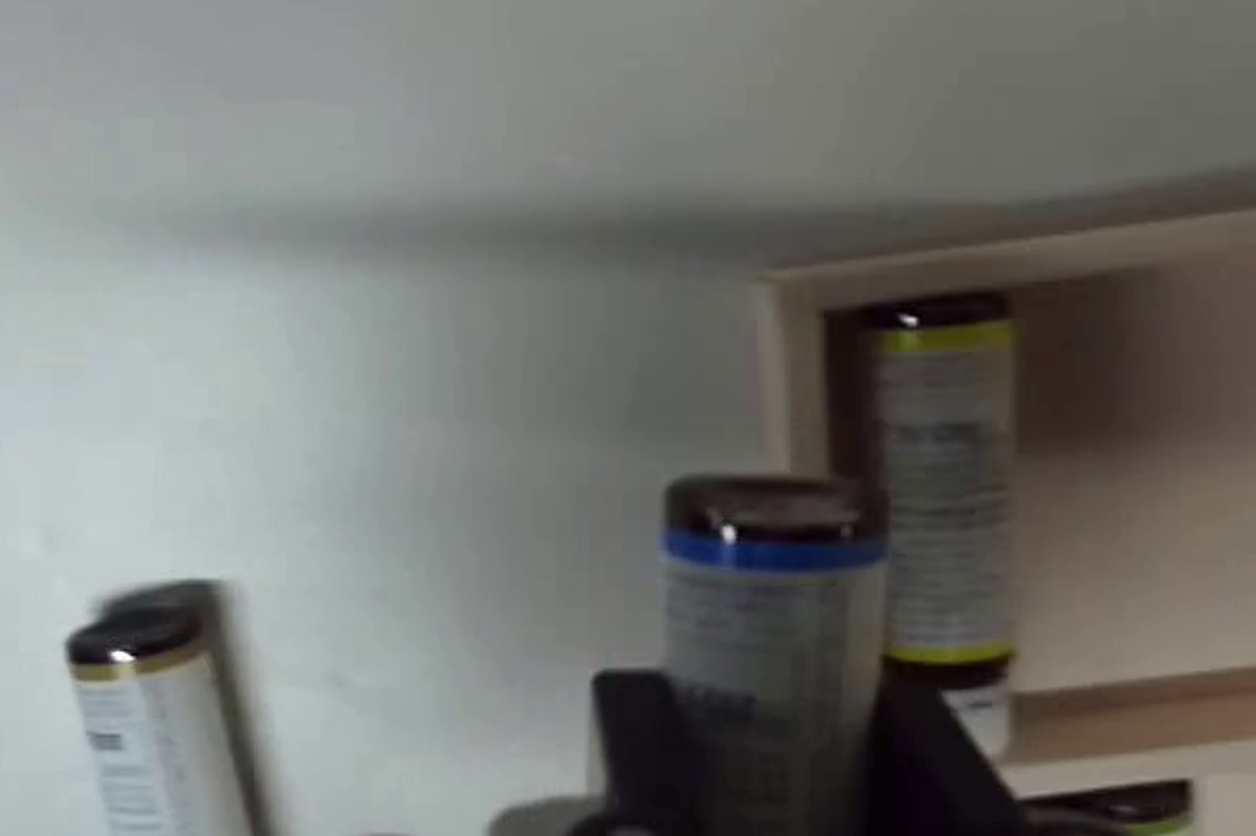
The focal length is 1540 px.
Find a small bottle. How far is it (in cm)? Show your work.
Pixel: (166, 784)
Endpoints: (101, 799), (236, 768)
Size in pixels = sqrt((236 - 101)**2 + (799 - 768)**2) = 139 px
True size ~ 2.4 cm
Distance = focal length * true size / size in pixels = 1540 * 2.4 / 139 = 26.6 cm
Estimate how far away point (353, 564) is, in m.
0.278
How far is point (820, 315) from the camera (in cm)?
26.0
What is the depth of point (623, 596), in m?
0.280
